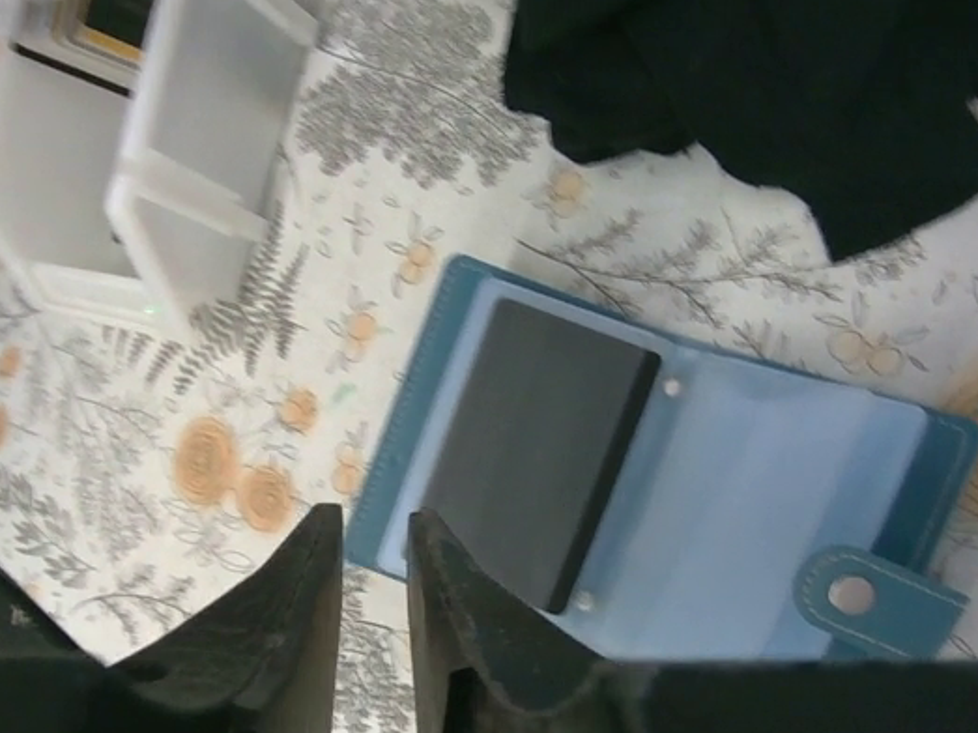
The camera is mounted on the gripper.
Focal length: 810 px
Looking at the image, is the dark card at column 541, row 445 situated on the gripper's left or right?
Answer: Right.
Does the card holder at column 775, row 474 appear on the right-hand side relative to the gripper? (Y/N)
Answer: Y.
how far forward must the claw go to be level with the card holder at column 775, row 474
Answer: Approx. 4.3 cm.
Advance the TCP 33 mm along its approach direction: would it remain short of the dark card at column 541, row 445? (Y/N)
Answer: Y.
